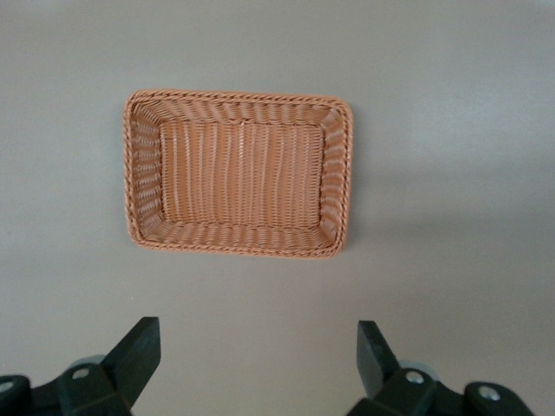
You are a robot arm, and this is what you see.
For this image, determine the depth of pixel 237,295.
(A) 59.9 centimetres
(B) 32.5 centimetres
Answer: (A) 59.9 centimetres
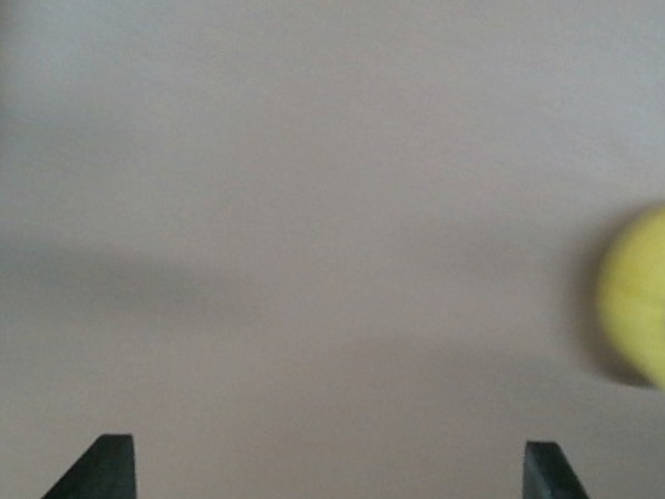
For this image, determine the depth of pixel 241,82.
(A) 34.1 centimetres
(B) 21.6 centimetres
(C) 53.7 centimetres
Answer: (A) 34.1 centimetres
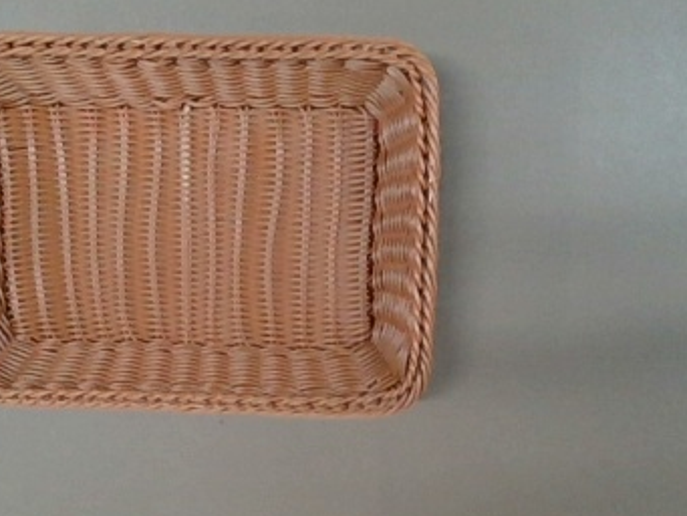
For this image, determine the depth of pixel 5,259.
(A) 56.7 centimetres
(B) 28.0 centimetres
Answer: (A) 56.7 centimetres
